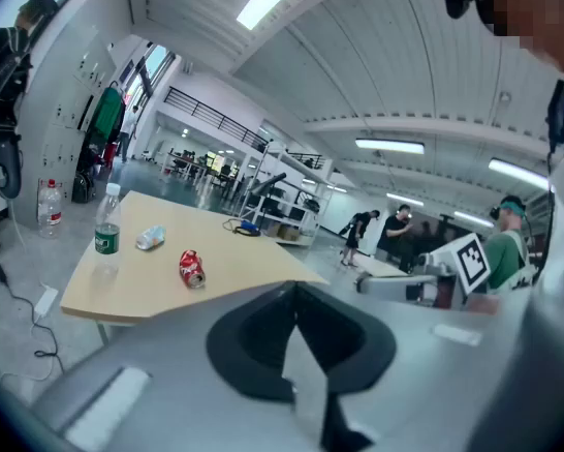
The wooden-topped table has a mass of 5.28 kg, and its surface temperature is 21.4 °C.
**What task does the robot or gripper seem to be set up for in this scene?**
Picking up tabletop items

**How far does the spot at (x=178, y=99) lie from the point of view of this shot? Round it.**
3.8 m

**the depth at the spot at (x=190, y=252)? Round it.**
0.5 m

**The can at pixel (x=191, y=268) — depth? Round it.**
0.4 m

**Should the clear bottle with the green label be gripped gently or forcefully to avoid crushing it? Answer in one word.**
Gently

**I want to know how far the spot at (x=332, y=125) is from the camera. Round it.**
2.5 m

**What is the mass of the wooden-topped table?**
The wooden-topped table has a mass of 5.28 kg.

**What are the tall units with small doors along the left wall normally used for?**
Storing belongings

